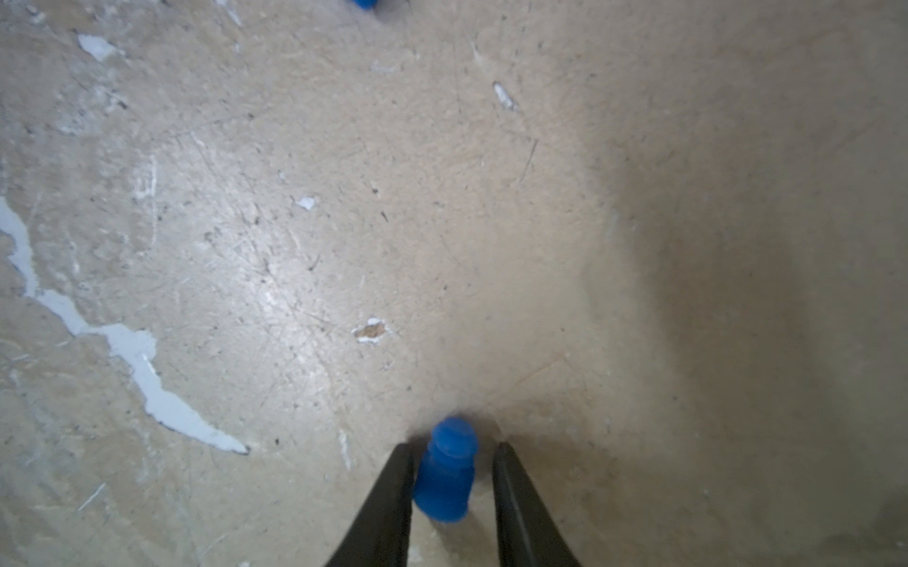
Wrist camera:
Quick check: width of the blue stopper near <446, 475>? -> 0.6 inches
